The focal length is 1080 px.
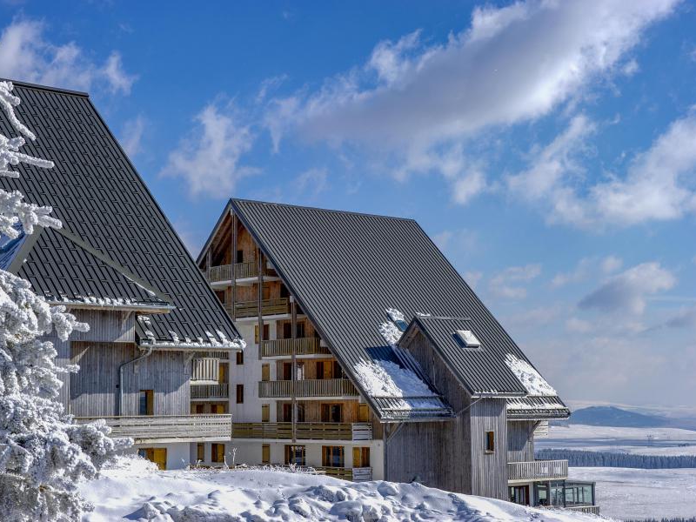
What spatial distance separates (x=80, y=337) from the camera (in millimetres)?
37725

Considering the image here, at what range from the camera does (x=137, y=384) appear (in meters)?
40.0

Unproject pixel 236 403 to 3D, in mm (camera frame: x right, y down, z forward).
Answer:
(-5984, 7615, 57615)

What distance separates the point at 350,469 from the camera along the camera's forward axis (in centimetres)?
5085

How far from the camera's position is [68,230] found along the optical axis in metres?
41.5

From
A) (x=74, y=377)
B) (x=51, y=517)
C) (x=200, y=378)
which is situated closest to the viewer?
(x=51, y=517)

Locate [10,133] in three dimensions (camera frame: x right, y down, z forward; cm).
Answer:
(-1367, -516, 4342)

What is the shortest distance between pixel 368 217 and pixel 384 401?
59.0ft

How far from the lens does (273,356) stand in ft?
182

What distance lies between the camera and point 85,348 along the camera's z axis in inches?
1511

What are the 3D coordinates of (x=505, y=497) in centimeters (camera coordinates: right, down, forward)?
(774, 1165, 5326)

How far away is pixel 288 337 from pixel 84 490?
2895 centimetres

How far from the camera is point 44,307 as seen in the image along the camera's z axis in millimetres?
21517

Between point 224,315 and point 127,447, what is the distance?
2250cm

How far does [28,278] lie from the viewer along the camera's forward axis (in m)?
36.7

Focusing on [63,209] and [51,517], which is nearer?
[51,517]

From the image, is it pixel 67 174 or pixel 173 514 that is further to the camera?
pixel 67 174

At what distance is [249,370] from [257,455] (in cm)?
468

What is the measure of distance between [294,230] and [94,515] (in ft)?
112

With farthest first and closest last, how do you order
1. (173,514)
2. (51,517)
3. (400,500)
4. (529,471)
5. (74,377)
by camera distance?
(529,471)
(74,377)
(400,500)
(173,514)
(51,517)

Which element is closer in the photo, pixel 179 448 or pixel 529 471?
pixel 179 448

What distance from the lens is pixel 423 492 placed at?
32.6m

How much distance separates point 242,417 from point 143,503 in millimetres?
29494
